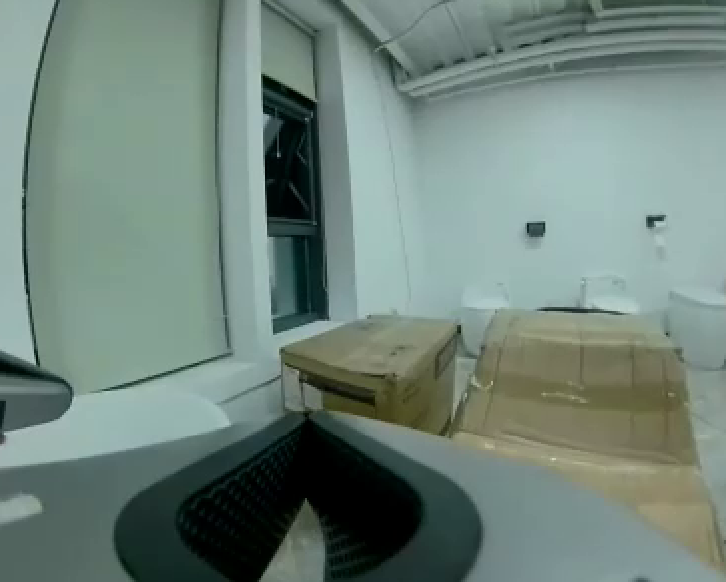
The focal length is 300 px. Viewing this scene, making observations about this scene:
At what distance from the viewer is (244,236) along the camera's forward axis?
1.16 metres

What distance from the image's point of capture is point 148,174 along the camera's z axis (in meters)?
0.91

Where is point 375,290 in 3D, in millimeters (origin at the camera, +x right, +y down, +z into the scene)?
(90, -6, 2078)

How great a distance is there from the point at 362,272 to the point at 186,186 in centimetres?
115.6

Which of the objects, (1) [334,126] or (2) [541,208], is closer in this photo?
(1) [334,126]

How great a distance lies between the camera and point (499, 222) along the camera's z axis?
8.867 feet

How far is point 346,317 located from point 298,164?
3.545ft

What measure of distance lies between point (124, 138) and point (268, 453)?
1255mm

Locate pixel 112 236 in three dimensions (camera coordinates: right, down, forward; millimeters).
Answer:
(-857, -182, 818)

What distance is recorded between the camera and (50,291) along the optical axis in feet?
2.12

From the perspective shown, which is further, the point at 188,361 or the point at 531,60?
the point at 531,60

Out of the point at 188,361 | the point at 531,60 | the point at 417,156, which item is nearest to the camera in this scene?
the point at 188,361

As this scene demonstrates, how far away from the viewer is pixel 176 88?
3.156 feet

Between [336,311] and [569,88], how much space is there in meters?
2.85

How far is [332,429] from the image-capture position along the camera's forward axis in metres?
0.10

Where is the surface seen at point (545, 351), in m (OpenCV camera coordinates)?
(0.462, 0.155, 0.723)

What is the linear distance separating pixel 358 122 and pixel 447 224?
4.663 feet

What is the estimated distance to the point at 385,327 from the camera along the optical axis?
1.36 meters

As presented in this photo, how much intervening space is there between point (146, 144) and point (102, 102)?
0.23m

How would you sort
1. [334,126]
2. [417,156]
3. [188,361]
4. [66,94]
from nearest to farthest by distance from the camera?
[66,94], [188,361], [334,126], [417,156]

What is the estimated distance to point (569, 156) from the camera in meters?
2.33

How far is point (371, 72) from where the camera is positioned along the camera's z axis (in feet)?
6.89
